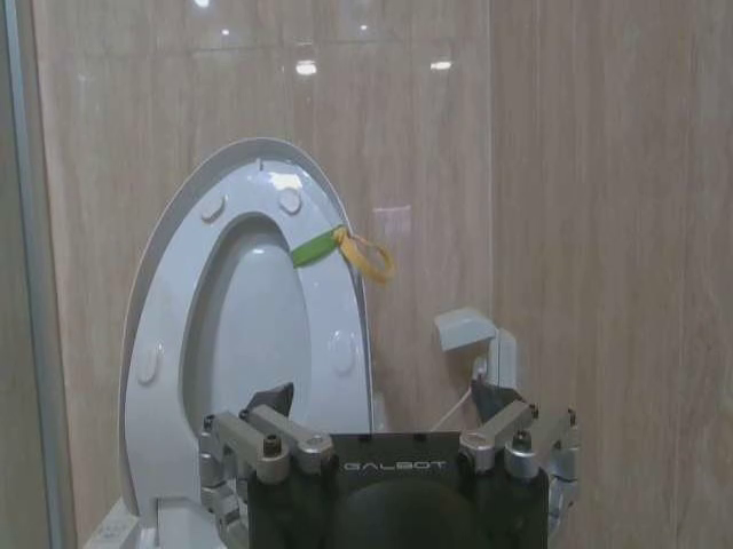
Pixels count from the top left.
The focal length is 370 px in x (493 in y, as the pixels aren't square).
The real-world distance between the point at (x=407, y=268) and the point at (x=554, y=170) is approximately 37.4 centimeters.
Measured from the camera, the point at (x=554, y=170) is 59.4 centimeters away.
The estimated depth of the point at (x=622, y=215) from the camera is 43.8 centimeters.
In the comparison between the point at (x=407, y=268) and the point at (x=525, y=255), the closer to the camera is the point at (x=525, y=255).
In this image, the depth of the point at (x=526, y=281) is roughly 70.0 centimeters.
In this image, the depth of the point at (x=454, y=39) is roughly 87.9 centimeters.
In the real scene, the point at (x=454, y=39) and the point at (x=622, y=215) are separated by 58.9 centimeters, point to point.
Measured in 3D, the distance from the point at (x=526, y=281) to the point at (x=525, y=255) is 3.8 centimeters.
